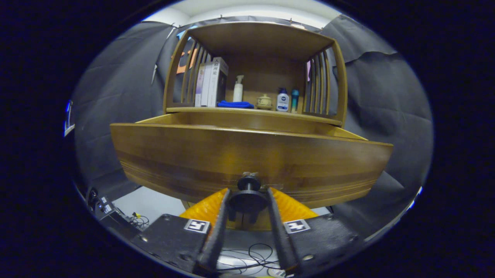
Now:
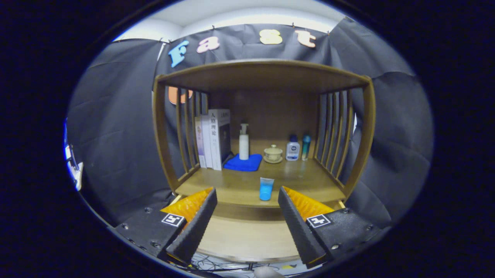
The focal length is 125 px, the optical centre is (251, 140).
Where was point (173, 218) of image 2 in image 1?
on the gripper
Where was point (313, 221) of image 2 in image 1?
on the gripper
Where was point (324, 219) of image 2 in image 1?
on the gripper
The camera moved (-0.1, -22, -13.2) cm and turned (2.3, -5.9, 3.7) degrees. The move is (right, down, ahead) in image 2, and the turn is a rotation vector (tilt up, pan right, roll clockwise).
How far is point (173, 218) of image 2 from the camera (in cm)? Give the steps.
In image 1: it moves with the camera, so can't triangulate
Depth ≈ 6.1 cm
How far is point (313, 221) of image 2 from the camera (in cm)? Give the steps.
In image 1: it moves with the camera, so can't triangulate
Depth ≈ 6.4 cm
